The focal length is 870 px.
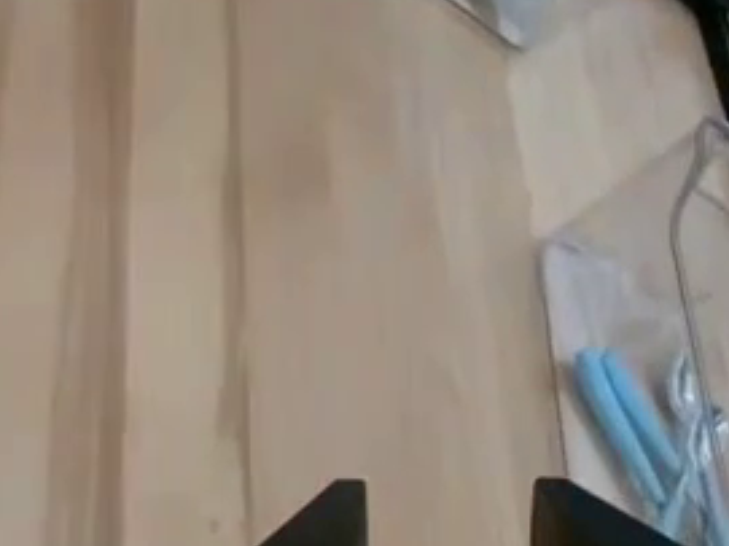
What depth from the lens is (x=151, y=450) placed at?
0.272 m

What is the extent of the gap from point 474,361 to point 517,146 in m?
0.154

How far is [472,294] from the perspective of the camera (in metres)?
0.414

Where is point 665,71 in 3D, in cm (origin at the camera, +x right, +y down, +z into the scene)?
(23.2, -15.4, 68.2)

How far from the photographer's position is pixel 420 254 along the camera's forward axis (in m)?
0.401

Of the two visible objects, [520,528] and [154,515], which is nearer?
[154,515]

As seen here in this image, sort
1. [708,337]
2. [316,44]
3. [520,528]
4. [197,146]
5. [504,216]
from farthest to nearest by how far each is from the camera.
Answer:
1. [708,337]
2. [504,216]
3. [316,44]
4. [520,528]
5. [197,146]

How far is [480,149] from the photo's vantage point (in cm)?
46.8

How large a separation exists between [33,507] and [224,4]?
0.231m

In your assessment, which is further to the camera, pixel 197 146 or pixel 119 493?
pixel 197 146

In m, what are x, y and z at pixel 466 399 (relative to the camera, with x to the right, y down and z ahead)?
(0.045, 0.056, 0.381)

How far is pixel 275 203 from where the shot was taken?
13.91 inches

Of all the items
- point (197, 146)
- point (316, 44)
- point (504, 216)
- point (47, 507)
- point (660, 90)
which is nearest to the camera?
point (47, 507)

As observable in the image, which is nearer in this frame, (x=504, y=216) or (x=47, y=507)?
(x=47, y=507)

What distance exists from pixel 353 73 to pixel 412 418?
0.169 meters

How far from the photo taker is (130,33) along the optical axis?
0.340 metres

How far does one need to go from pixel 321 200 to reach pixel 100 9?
4.40 inches

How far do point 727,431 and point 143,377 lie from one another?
383 millimetres

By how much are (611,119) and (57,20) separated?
1.252 ft

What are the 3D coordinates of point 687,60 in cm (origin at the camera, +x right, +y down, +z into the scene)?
(26.3, -17.1, 72.2)

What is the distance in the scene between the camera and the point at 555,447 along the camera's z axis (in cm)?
40.8

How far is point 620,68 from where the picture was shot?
62.7 centimetres

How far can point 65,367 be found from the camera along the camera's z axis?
0.266m
